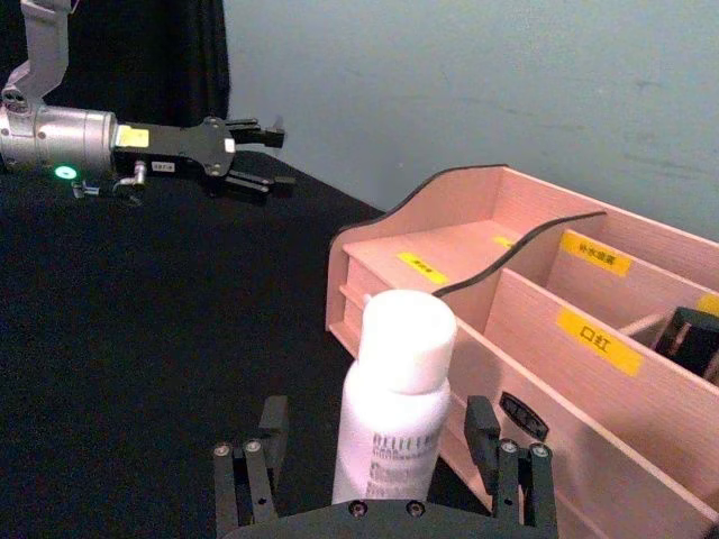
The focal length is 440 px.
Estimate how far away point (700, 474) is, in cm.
21.3
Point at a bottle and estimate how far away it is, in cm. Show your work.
Position in the image: (396, 393)
Edges: (342, 394), (449, 404)
Apparent size = √((449 - 342)² + (404 - 394)²) = 107 px
True size ≈ 4.1 cm
Depth = focal length · true size / apparent size = 440 · 4.1 / 107 = 16.9 cm
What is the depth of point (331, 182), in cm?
76.6
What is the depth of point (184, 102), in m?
0.937
